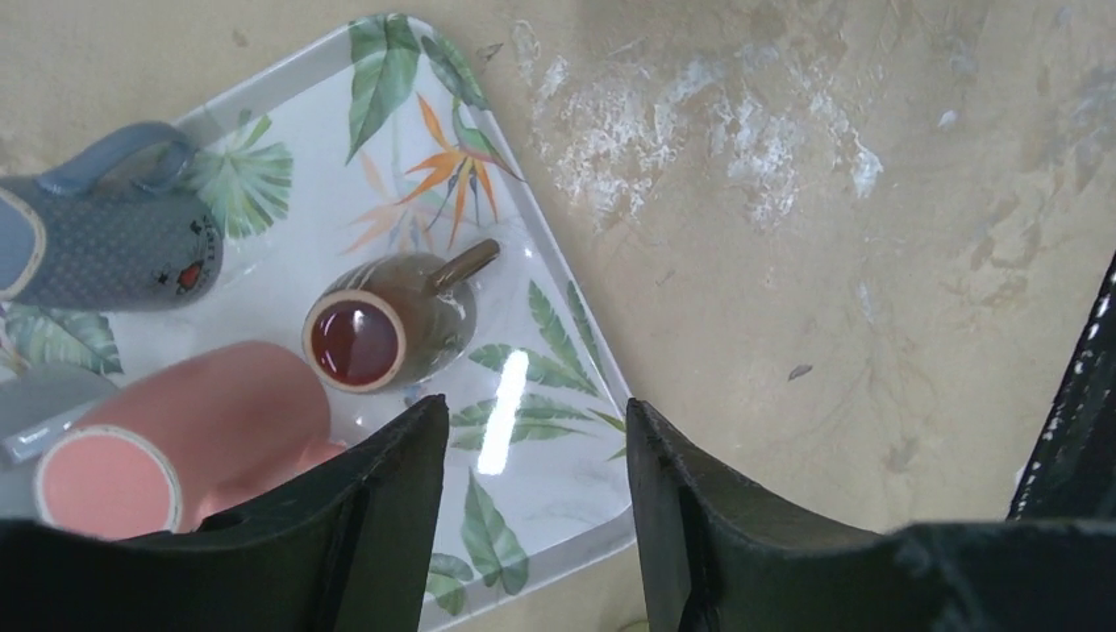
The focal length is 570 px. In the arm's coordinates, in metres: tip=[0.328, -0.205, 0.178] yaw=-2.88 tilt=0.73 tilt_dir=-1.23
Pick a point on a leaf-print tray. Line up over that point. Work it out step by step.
Leaf-print tray: at (354, 165)
Going straight down, the gripper lands at: (570, 330)
Offset right in the image ≈ -0.114 m
Offset up in the image ≈ 0.086 m
Image right, in the arm's axes = (cos(yaw), sin(yaw)) = (cos(-2.88), sin(-2.88)) = (-0.966, -0.259)
Image up, in the arm's axes = (-sin(yaw), cos(yaw)) = (0.259, -0.966)
Move = offset right * image right + offset up * image up = -0.114 * (-0.966, -0.259) + 0.086 * (0.259, -0.966) = (0.132, -0.054) m
Goal = tip + move = (0.328, -0.205) + (0.132, -0.054) = (0.460, -0.259) m
Length of the move = sqrt(0.132^2 + (-0.054)^2) = 0.143 m
Lined up to begin with (within 0.02 m)? 0.143 >= 0.02, so no
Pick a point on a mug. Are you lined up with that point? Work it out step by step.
Mug: at (109, 244)
Going straight down, the gripper lands at: (570, 330)
Offset right in the image ≈ -0.193 m
Offset up in the image ≈ 0.044 m
Image right, in the arm's axes = (cos(yaw), sin(yaw)) = (cos(-2.88), sin(-2.88)) = (-0.966, -0.259)
Image up, in the arm's axes = (-sin(yaw), cos(yaw)) = (0.259, -0.966)
Move = offset right * image right + offset up * image up = -0.193 * (-0.966, -0.259) + 0.044 * (0.259, -0.966) = (0.198, 0.007) m
Goal = tip + move = (0.328, -0.205) + (0.198, 0.007) = (0.526, -0.198) m
Length of the move = sqrt(0.198^2 + 0.007^2) = 0.198 m
Lined up (within 0.02 m)? 0.198 >= 0.02, so no
